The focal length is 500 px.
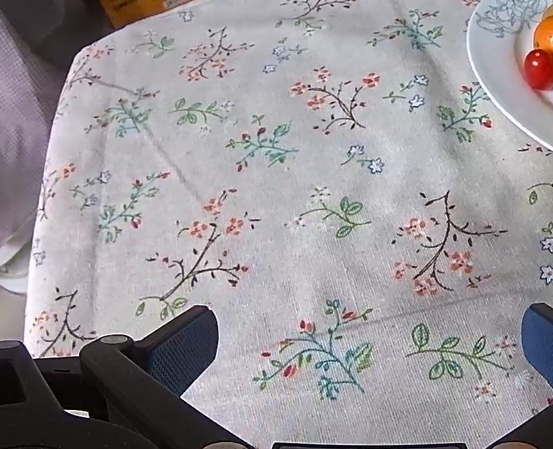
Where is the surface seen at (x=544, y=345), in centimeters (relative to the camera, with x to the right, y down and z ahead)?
(6.9, 3.3, 11.4)

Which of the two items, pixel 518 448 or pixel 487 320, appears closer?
pixel 518 448

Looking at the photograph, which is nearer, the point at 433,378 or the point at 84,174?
the point at 433,378

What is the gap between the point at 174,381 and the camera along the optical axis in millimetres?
119

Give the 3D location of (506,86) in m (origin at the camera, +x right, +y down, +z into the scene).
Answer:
(0.124, -0.076, 0.243)

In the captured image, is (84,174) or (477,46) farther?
(84,174)

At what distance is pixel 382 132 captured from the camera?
0.862 ft

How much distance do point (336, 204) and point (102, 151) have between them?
0.165 metres

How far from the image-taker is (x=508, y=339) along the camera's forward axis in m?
0.187

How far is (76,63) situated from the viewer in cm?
37.9

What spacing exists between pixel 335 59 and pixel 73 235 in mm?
197

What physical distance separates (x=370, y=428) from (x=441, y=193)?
0.392 feet

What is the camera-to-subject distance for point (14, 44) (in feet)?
1.412

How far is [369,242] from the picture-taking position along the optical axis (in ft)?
0.762

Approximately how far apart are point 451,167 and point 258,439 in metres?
0.161

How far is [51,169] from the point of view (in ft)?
1.046

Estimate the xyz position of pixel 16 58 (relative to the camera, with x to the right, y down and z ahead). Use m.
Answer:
(-0.275, -0.161, 0.440)

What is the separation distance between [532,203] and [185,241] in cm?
17.8

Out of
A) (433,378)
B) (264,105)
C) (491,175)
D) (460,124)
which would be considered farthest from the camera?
(264,105)

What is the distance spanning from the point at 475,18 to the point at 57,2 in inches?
16.93

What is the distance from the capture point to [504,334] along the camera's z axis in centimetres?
18.8

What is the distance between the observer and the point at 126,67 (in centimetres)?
35.9

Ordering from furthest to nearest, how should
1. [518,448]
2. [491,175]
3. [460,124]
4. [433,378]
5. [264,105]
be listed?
1. [264,105]
2. [460,124]
3. [491,175]
4. [433,378]
5. [518,448]
